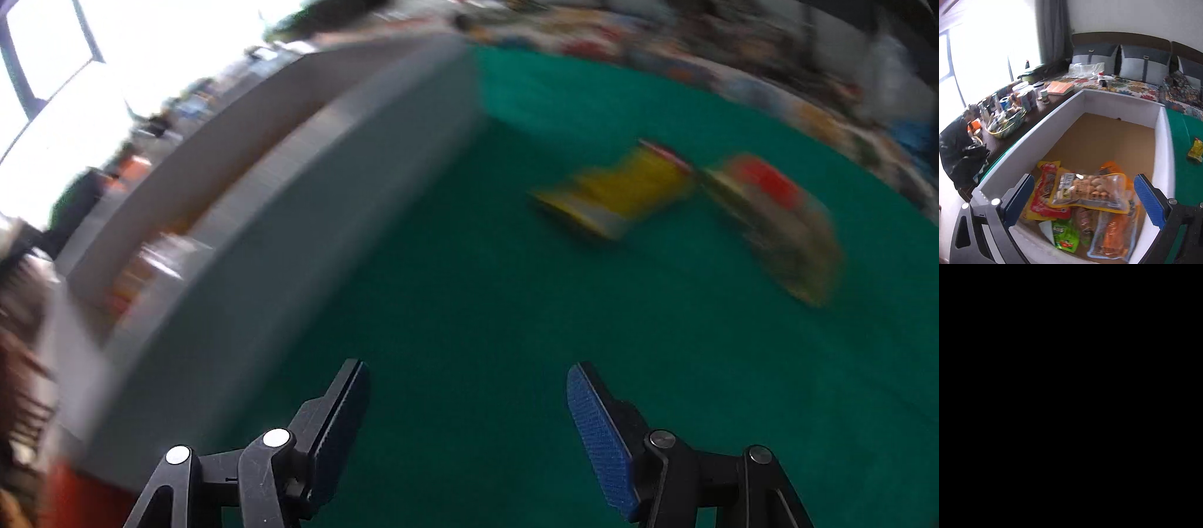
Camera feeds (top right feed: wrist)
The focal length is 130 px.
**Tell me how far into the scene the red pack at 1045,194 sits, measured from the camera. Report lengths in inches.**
8.3 inches

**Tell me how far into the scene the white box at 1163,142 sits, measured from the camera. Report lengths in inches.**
9.1 inches

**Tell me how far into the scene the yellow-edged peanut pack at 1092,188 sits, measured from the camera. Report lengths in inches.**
8.1 inches

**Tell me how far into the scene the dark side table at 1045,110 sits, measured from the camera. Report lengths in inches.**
27.9 inches

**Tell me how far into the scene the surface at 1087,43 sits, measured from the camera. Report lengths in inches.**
51.6 inches

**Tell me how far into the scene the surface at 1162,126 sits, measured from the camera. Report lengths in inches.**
10.5 inches

